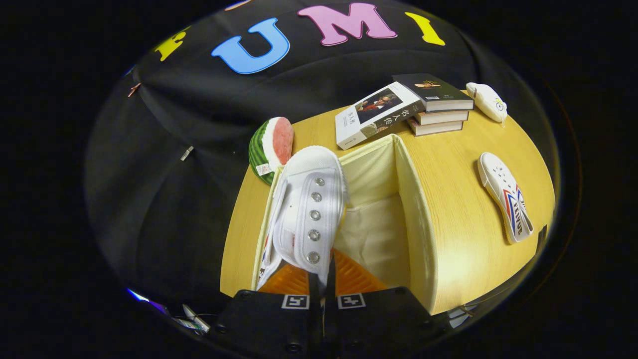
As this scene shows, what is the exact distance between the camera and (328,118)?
636 millimetres

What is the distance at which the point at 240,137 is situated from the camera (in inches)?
31.99

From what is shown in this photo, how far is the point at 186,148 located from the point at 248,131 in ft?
1.33

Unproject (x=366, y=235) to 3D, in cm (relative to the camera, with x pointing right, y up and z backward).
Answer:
(8.7, -11.4, -31.0)

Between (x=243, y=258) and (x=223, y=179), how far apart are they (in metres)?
0.68

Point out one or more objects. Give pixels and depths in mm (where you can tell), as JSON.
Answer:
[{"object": "black cloth wall", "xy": [164, 149]}, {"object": "white canvas shoe", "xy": [309, 209], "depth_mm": 125}, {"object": "watermelon-slice toy", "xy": [271, 147], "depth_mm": 466}, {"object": "light wooden table", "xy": [463, 209]}, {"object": "open cream fabric storage box", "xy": [416, 219]}, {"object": "small white pouch", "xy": [488, 102]}]

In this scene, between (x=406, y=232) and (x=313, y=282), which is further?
(x=406, y=232)

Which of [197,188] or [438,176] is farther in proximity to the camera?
[197,188]

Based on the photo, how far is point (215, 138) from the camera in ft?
2.48

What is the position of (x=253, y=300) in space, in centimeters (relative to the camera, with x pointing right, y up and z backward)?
(-3.7, -6.9, -5.9)

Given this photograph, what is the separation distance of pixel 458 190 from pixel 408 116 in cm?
24.1

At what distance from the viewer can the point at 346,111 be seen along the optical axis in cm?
51.2

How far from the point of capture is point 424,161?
343mm

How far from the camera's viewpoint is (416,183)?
150mm

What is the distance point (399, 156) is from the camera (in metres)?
0.21

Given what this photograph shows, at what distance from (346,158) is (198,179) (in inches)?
34.59

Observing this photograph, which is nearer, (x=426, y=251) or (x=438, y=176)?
(x=426, y=251)

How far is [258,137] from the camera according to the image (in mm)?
488
